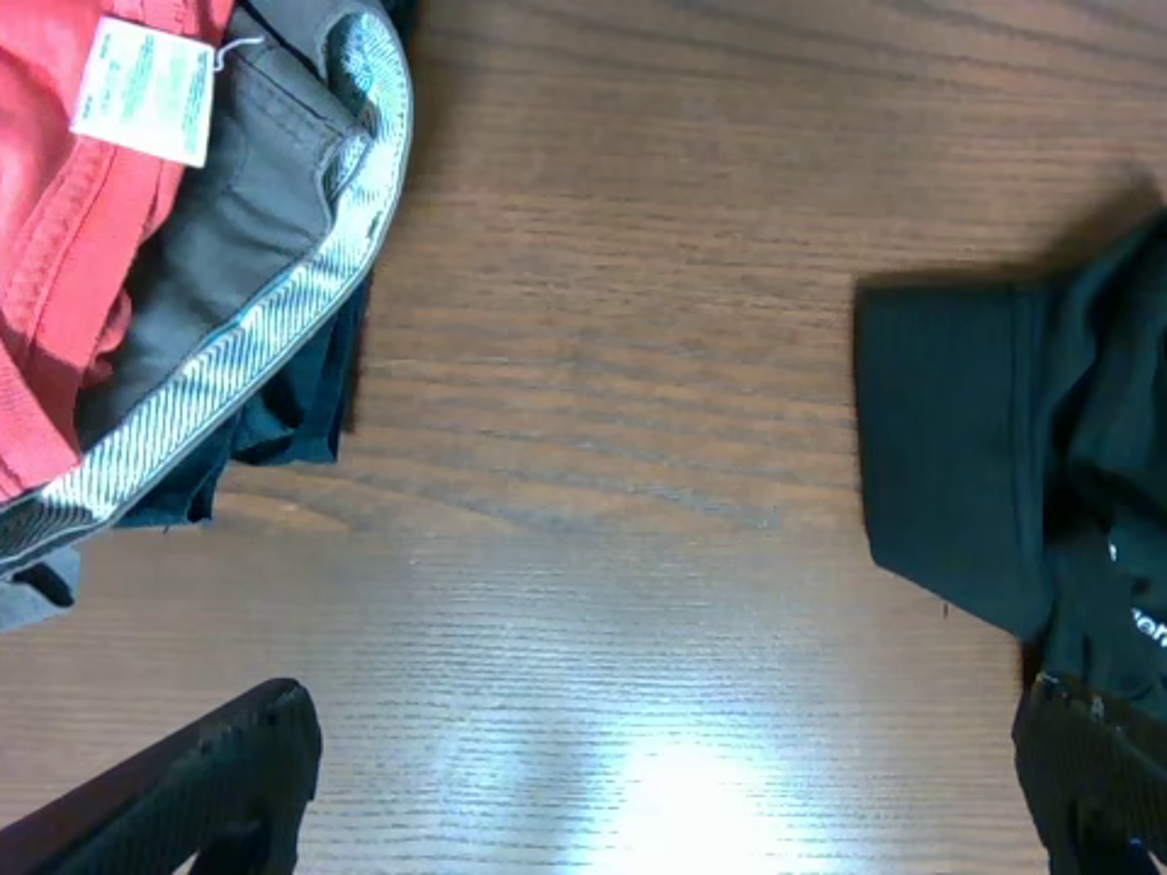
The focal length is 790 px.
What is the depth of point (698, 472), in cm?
33.8
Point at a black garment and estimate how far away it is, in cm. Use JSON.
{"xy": [1153, 428], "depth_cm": 31.4}
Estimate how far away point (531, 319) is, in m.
0.33
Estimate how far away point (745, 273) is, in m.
0.34
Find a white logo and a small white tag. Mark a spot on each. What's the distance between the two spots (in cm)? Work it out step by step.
White logo: pixel (1158, 630), depth: about 31.2 cm
Small white tag: pixel (147, 88), depth: about 21.3 cm
Offset in the image plane: about 37.8 cm
Depth offset = 31.2 - 21.3 = 9.9 cm
Distance = sqrt(offset in the image plane^2 + depth offset^2) = sqrt(37.8^2 + 9.9^2) = 39.1 cm
